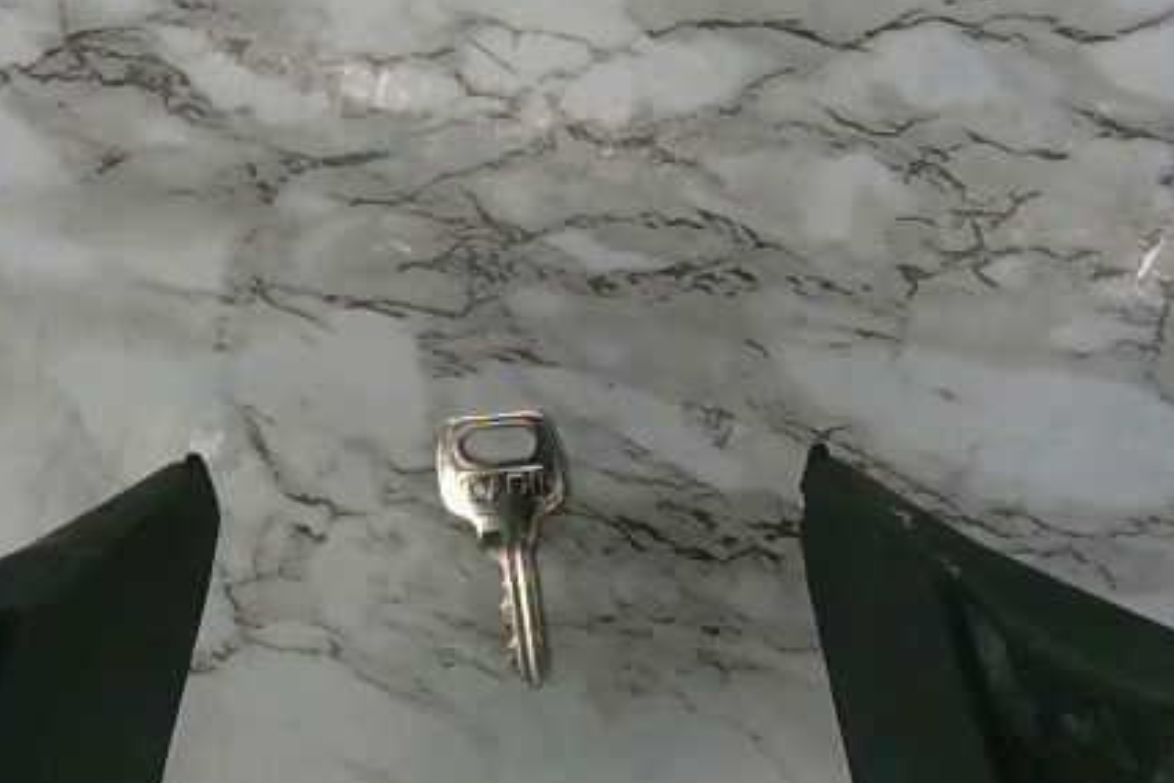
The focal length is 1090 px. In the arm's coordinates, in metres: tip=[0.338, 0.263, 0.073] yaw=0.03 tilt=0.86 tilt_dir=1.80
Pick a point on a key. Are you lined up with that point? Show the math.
Key: at (502, 497)
Going straight down, the gripper lands at: (583, 439)
Offset right in the picture: about -0.016 m
Offset up in the picture: about -0.012 m
Picture right, in the arm's axes = (cos(yaw), sin(yaw)) = (cos(0.03), sin(0.03)) = (1.000, 0.030)
Picture up, in the arm's axes = (-sin(yaw), cos(yaw)) = (-0.030, 1.000)
Move = offset right * picture right + offset up * picture up = -0.016 * (1.000, 0.030) + (-0.012) * (-0.030, 1.000) = (-0.016, -0.012) m
Target = tip + move = (0.338, 0.263) + (-0.016, -0.012) = (0.322, 0.251) m
Distance to move = sqrt((-0.016)^2 + (-0.012)^2) = 0.02000 m
Lined up (within 0.02 m)? 0.02000 >= 0.02, so no
